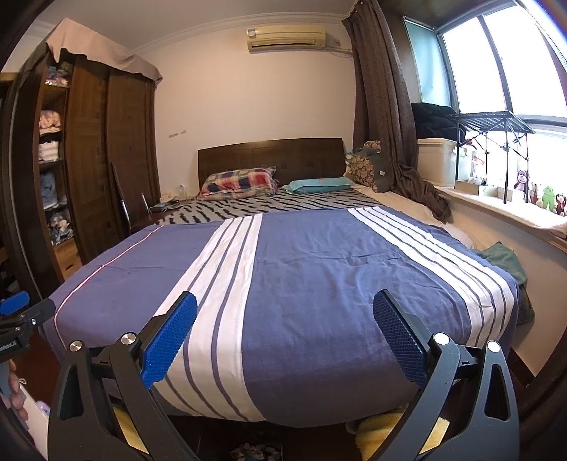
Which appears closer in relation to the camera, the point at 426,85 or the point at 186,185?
the point at 426,85

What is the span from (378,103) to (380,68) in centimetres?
30.4

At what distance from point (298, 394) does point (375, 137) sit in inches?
81.99

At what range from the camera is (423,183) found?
1.15 metres

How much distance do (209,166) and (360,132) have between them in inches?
61.74

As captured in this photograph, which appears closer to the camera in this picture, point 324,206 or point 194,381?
point 194,381

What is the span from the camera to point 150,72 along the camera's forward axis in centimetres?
157.2

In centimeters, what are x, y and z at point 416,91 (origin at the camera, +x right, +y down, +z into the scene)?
(113.4, -120.5, 129.9)

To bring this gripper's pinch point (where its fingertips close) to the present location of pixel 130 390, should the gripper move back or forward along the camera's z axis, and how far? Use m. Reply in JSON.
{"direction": "back", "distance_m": 0.088}

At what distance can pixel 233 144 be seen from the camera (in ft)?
6.70

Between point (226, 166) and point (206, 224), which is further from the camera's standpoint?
point (226, 166)

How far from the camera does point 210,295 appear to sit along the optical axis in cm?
45.7

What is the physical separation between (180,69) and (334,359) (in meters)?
2.81

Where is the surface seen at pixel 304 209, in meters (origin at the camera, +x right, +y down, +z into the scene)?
(0.119, -0.131, 1.212)

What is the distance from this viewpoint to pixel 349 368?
0.28m

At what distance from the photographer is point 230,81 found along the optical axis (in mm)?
1842

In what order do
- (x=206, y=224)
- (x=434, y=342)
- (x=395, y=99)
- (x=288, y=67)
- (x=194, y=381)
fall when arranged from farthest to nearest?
(x=288, y=67)
(x=395, y=99)
(x=206, y=224)
(x=194, y=381)
(x=434, y=342)

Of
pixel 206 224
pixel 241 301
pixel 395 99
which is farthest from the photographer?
pixel 395 99

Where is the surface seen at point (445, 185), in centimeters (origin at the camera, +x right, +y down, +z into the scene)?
(102.3, -30.2, 107.0)

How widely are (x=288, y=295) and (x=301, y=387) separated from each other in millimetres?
188

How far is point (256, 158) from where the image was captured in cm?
204.2

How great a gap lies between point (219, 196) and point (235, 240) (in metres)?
1.06

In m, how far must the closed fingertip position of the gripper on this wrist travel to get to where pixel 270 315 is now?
0.27

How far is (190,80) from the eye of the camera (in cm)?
181.2

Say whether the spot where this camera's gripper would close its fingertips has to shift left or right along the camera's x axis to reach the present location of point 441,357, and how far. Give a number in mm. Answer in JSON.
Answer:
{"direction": "right", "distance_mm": 55}

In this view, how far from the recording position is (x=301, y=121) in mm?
1996

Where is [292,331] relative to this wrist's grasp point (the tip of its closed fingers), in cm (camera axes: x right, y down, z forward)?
(1.4, 12.6, 20.8)
